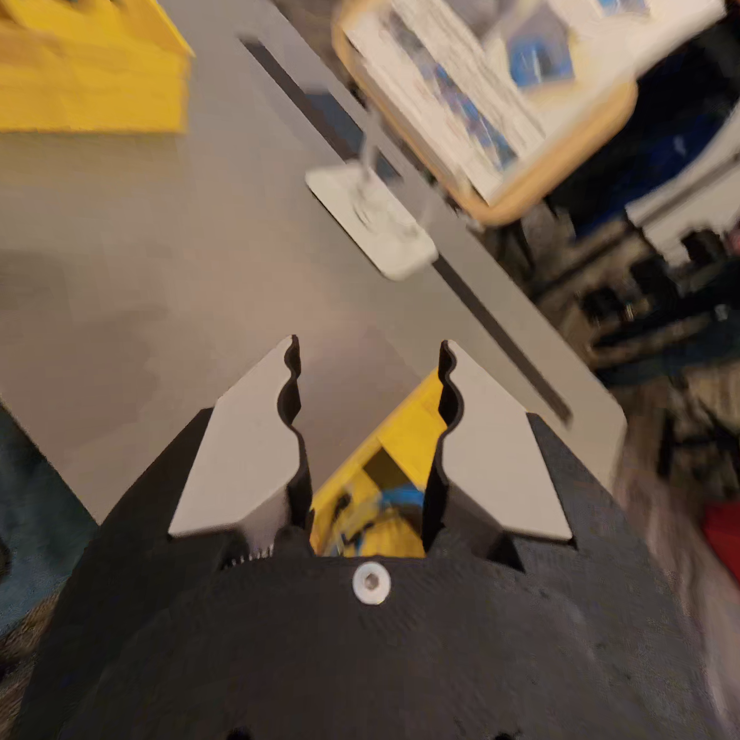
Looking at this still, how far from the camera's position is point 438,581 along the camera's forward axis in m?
0.050

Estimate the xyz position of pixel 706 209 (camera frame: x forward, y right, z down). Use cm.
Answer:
(311.3, 337.6, -161.0)

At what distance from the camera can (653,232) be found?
11.234ft

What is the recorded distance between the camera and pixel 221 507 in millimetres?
65

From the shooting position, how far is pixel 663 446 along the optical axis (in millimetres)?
2005

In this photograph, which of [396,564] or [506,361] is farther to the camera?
[506,361]

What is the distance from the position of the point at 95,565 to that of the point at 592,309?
279.2cm

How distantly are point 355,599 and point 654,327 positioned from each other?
2.346 m

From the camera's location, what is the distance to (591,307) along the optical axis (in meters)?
2.247

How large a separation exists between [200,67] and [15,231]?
0.432 meters

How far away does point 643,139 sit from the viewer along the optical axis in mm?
1297

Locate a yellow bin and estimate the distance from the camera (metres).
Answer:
[404,436], 0.410 metres

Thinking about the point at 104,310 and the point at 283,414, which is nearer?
the point at 283,414

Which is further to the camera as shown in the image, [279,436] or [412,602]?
[279,436]

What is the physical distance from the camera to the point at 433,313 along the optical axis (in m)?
0.534

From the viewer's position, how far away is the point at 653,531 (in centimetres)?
165.1

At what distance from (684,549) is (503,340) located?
2120 mm

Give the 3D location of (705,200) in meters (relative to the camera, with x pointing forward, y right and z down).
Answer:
(3.091, 3.344, -1.682)
